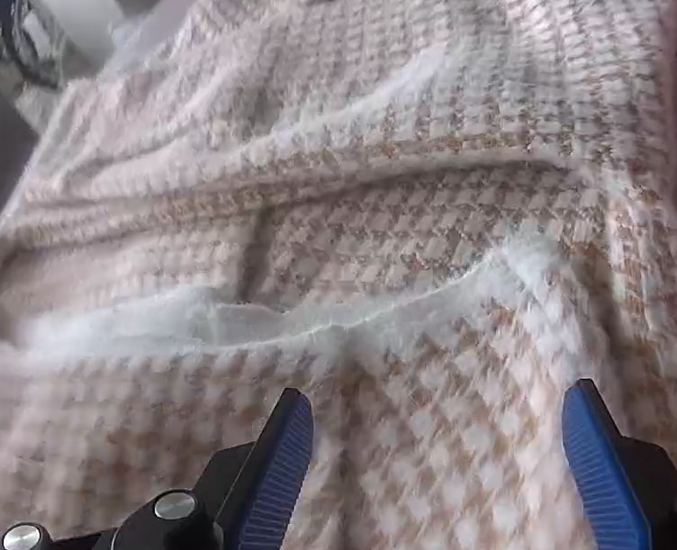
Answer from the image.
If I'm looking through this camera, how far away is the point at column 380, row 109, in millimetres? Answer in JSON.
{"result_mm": 226}
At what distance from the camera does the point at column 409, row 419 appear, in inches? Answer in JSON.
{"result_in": 6.4}
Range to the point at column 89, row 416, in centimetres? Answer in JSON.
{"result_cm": 19.7}
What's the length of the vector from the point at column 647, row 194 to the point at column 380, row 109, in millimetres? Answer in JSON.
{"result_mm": 115}
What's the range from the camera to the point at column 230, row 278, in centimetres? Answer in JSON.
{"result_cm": 22.5}
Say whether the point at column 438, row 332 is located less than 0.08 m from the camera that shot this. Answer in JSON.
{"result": false}
